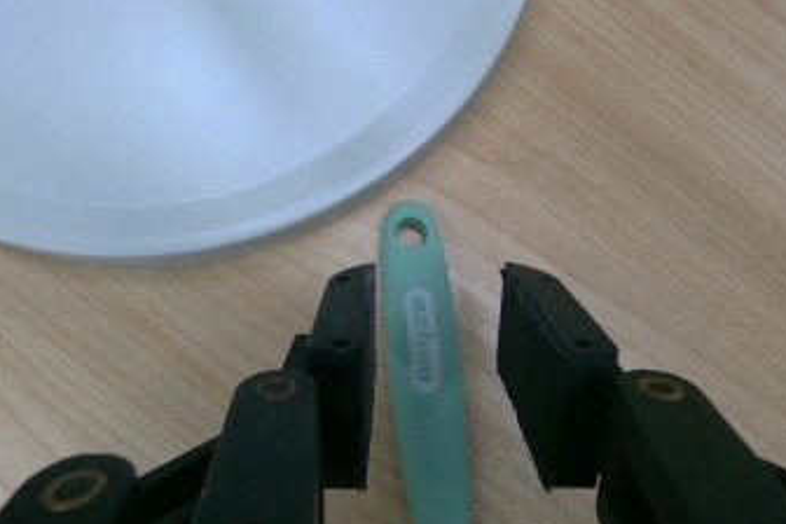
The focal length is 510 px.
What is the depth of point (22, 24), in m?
0.13
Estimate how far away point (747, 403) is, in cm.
13.0
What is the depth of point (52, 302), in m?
0.13
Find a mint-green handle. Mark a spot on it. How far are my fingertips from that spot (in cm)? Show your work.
Where the fingertips would meet: at (437, 303), depth ≈ 11.2 cm
Mint-green handle: at (419, 321), depth ≈ 12.7 cm
Ahead = object depth - fingertip depth = 12.7 - 11.2 = 1.5 cm
Right of the fingertips ≈ -0.3 cm
Down from the fingertips ≈ 0.5 cm
Total distance = √(ahead² + right² + down²) = √(1.5² + (-0.3)² + 0.5²) = 1.6 cm
